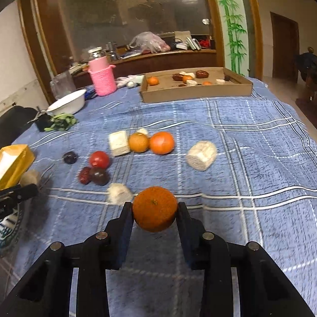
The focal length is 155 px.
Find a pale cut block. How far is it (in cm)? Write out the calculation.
Location: (118, 144)
Edge pixels: (116, 131), (121, 155)
Size in pixels = √((121 − 116)² + (155 − 131)²) = 25 px
Physical size ≈ 3.6 cm
Depth = focal length × physical size ÷ size in pixels = 155 × 3.6 ÷ 25 = 22.3 cm
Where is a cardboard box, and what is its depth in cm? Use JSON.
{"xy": [194, 93], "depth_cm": 33.0}
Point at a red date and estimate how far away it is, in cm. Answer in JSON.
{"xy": [84, 175], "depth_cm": 20.3}
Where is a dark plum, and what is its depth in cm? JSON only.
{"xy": [99, 176], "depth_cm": 19.1}
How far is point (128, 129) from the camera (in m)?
0.28
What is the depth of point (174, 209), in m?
0.11
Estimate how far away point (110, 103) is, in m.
0.41
